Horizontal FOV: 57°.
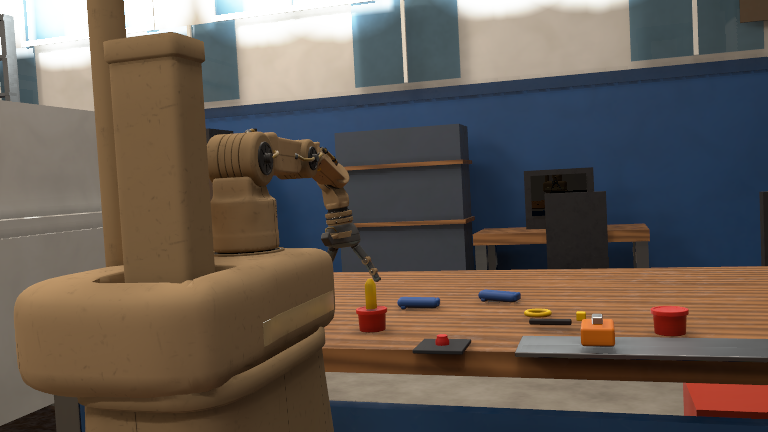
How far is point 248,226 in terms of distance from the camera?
108.0 centimetres

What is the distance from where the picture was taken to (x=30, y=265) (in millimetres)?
2829

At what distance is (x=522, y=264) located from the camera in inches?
224.73

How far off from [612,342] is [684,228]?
4466 mm

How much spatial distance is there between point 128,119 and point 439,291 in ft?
4.541

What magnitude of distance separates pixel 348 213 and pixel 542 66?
4405mm

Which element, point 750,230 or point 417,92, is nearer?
point 750,230

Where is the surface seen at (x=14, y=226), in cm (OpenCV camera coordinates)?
(-146.5, 4.2, 279.7)

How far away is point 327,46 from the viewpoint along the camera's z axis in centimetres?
608.3

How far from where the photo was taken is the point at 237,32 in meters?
6.324

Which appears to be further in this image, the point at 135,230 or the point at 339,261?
the point at 339,261

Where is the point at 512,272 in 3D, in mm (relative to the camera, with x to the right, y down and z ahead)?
(451, 198, 2475)

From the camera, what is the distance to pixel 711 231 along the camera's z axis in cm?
528.3

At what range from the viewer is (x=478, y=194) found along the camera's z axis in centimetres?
577.8

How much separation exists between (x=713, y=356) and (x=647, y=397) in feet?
8.781

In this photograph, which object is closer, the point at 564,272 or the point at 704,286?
the point at 704,286

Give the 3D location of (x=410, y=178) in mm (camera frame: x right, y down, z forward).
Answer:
(204, -288, 5422)

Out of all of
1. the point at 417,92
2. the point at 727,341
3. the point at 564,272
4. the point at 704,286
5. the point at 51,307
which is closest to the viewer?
the point at 51,307

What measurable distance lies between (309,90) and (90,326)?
215.26 inches

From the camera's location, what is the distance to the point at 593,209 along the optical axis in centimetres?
483.0

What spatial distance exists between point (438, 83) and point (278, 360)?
5.066 metres

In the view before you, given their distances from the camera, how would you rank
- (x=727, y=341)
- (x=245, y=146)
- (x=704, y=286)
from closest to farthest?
(x=245, y=146) < (x=727, y=341) < (x=704, y=286)

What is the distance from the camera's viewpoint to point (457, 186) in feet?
17.450
